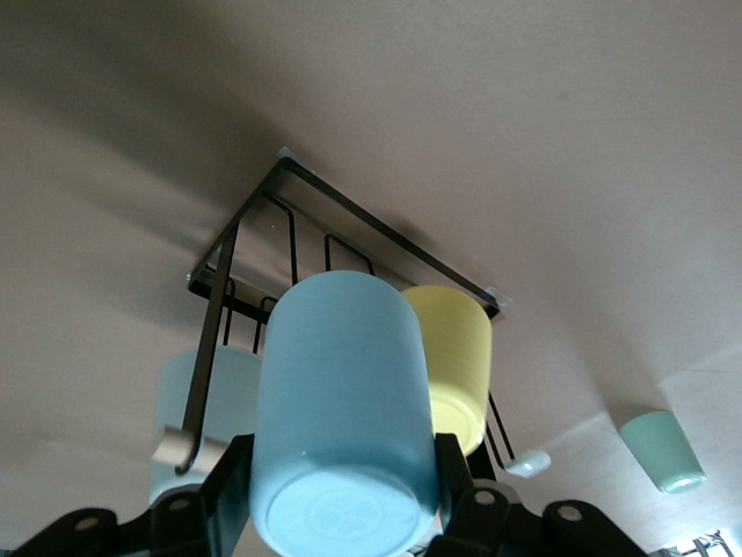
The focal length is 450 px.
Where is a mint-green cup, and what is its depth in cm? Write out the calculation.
Location: (653, 435)
Endpoints: (641, 465), (686, 441)
Span in pixels = √((686 − 641)² + (465 − 441)²) = 51 px
True span ≈ 6.1 cm
Distance = focal length × true span / span in pixels = 450 × 6.1 / 51 = 53.8 cm
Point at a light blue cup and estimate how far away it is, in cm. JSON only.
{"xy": [343, 482], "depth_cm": 12.6}
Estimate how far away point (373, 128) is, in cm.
28.9
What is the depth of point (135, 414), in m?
0.460
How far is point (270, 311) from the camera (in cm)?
37.4
